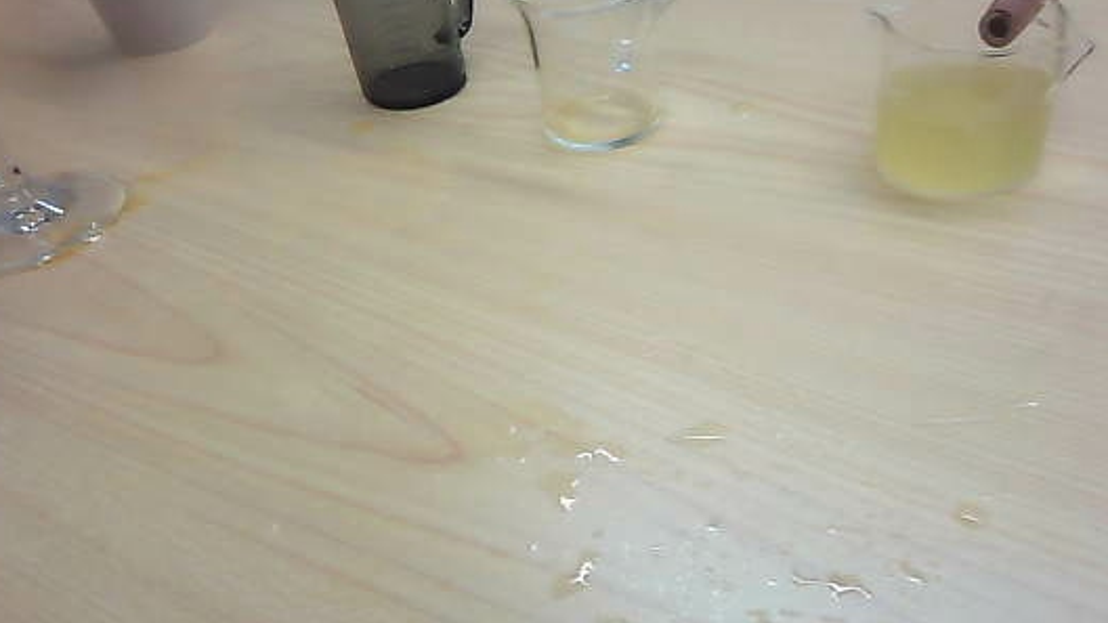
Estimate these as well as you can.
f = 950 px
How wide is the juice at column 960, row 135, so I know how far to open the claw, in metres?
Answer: 0.058 metres.
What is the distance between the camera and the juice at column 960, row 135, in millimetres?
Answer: 331 millimetres.
